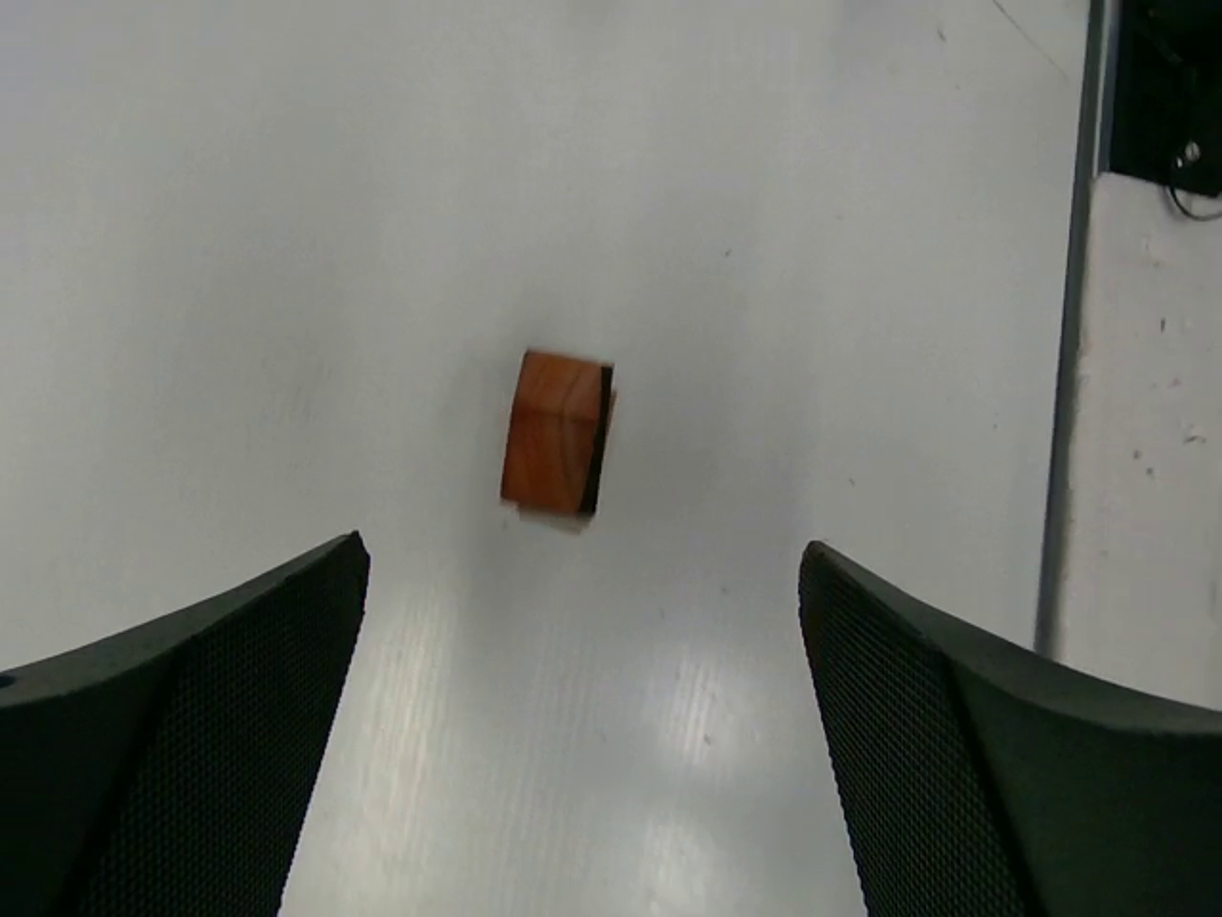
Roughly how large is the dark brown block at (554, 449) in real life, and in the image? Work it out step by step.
Physical size ≈ 5.7 cm
Opposite edges: (545, 510), (568, 357)
Apparent size = √((568 - 545)² + (510 - 357)²) = 155 px
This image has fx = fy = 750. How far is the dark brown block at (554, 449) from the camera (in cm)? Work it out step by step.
Depth = focal length × physical size / apparent size = 750 × 5.7 / 155 = 27.6 cm
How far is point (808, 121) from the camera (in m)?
0.412
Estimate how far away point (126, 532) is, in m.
0.340
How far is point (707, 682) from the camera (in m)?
0.362
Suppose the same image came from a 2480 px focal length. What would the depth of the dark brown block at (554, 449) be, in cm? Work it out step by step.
Depth = focal length × physical size / apparent size = 2480 × 5.7 / 155 = 91.2 cm
